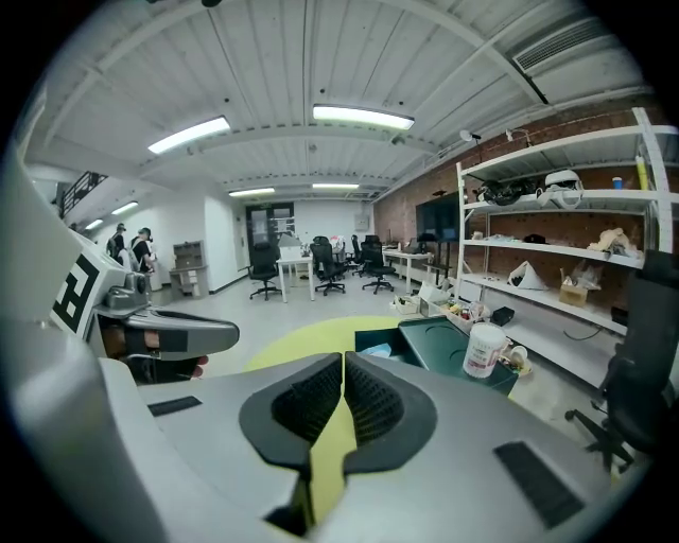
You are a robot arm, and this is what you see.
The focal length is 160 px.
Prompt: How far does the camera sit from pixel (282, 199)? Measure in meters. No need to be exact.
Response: Estimated at 5.14 meters.

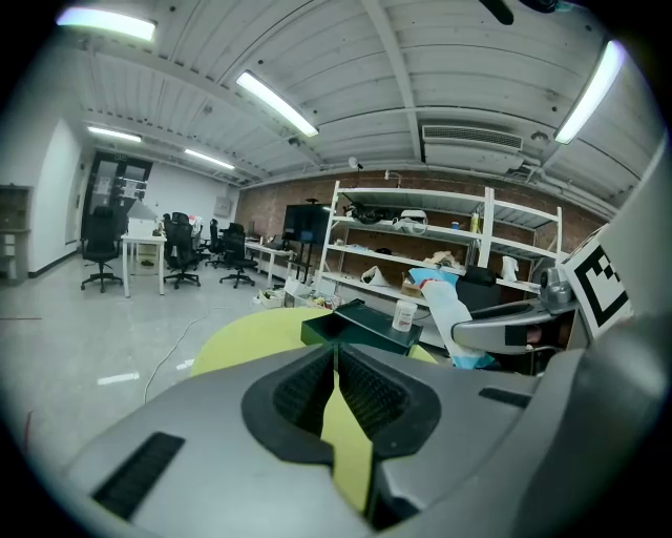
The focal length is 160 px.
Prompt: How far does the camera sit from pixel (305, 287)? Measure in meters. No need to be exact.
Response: Estimated at 2.32 meters.

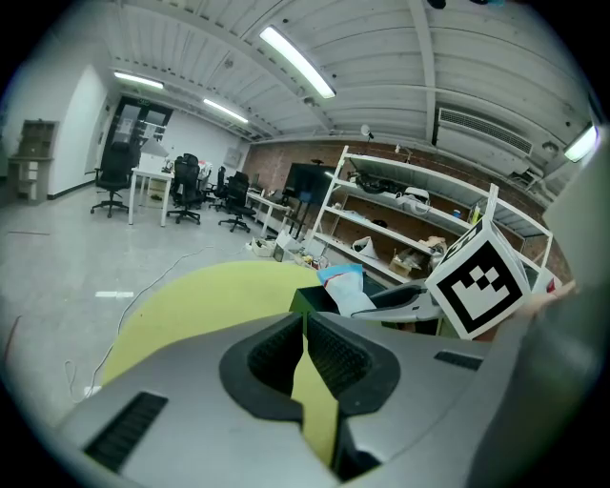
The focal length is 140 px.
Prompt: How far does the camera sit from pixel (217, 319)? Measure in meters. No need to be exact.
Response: Estimated at 0.19 meters.

